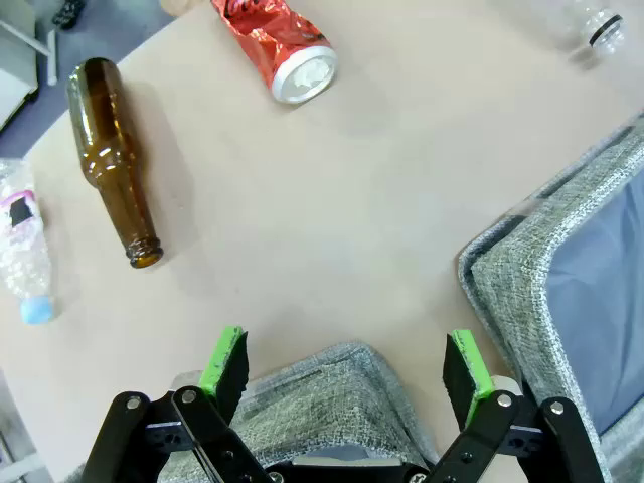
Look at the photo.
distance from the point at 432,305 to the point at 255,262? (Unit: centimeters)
12.5 cm.
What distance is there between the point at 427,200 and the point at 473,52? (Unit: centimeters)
13.0 cm.
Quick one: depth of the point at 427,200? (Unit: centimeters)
23.8 cm.
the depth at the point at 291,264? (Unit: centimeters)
24.9 cm.
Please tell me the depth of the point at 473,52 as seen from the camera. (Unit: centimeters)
24.2 cm.
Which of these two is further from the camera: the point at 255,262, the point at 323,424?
The point at 255,262.
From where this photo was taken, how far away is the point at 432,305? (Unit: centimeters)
23.2 cm.
